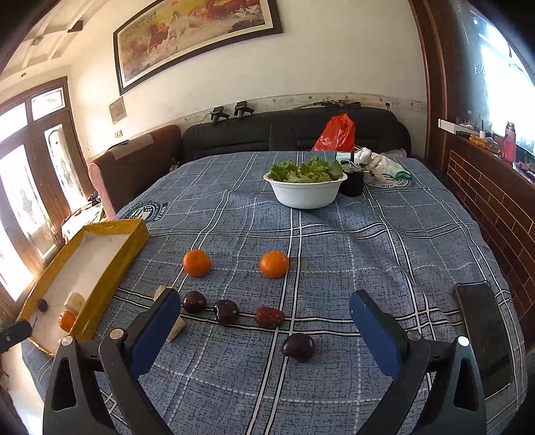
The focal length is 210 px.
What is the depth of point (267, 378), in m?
0.15
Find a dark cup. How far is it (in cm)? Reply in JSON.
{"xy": [352, 183], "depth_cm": 36.9}
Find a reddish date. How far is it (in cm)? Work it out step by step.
Position in the image: (269, 316)
Opposite edges: (254, 314), (284, 321)
Size in the image = √((284 − 254)² + (321 − 314)²) = 31 px
True size ≈ 3.0 cm
Distance = focal length × true size ÷ size in the image = 210 × 3.0 ÷ 31 = 20.3 cm
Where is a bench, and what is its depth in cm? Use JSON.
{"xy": [385, 254], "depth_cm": 24.3}
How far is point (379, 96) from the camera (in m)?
1.18
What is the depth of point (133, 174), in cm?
128.5
